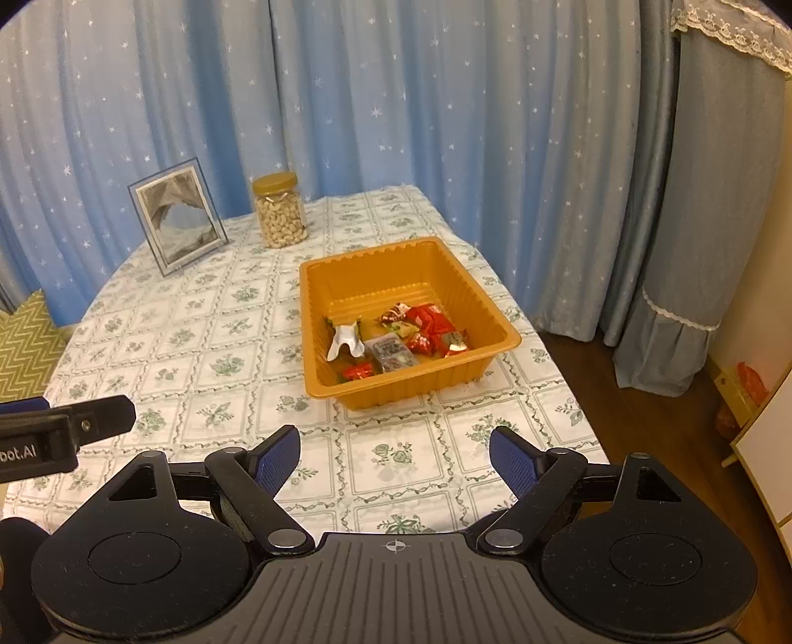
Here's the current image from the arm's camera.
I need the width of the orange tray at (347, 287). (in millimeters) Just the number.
209
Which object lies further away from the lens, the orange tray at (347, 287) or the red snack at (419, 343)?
orange tray
